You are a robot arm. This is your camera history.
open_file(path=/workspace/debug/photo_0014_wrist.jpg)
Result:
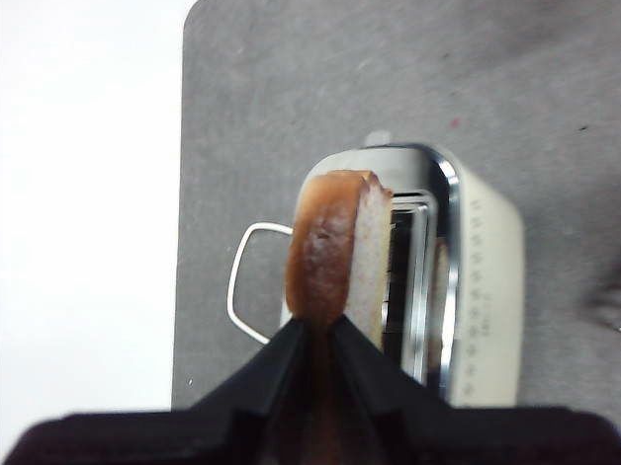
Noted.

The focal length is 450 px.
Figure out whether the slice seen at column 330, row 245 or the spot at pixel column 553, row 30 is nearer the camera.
The slice seen at column 330, row 245

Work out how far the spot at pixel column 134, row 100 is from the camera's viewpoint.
32.8 inches

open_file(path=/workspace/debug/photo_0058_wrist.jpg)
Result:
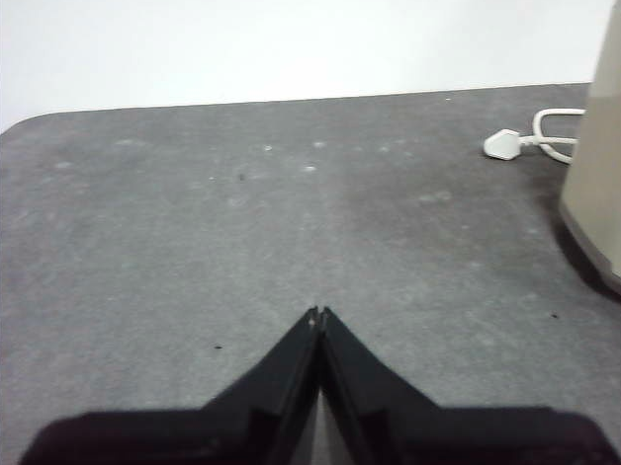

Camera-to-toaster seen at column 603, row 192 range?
11.9 inches

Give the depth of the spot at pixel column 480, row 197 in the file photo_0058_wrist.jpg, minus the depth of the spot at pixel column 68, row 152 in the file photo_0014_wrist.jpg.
-11.2 inches

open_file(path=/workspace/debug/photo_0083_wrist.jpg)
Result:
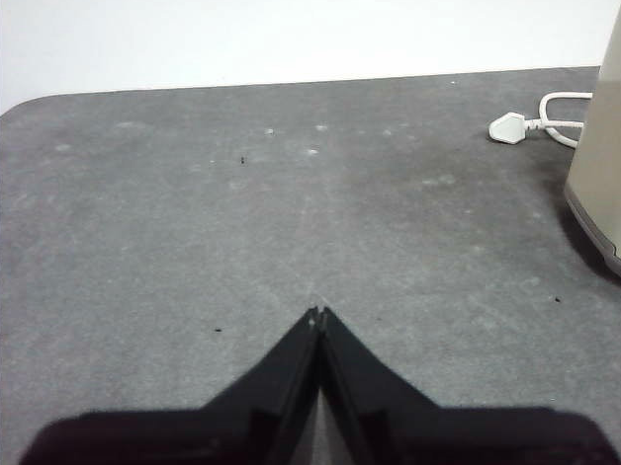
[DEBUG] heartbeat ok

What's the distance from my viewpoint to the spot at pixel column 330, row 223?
14.7 inches

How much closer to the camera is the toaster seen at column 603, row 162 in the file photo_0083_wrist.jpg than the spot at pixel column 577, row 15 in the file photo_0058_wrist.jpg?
15.7 inches

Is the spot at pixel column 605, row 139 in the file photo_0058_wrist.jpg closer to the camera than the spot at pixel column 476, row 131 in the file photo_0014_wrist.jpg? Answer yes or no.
Yes

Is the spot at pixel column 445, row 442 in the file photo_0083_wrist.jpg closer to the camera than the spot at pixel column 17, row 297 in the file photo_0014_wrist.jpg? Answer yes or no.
Yes

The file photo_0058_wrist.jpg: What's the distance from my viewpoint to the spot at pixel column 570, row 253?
13.8 inches

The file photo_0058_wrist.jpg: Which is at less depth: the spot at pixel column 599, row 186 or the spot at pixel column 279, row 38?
The spot at pixel column 599, row 186

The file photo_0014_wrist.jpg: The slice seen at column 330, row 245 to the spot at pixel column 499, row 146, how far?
16.8 inches

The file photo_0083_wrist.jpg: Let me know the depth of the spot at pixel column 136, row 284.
12.5 inches

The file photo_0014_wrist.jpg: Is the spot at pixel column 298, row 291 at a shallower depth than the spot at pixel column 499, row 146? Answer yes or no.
Yes

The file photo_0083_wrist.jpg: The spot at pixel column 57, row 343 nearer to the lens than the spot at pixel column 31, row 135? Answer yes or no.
Yes

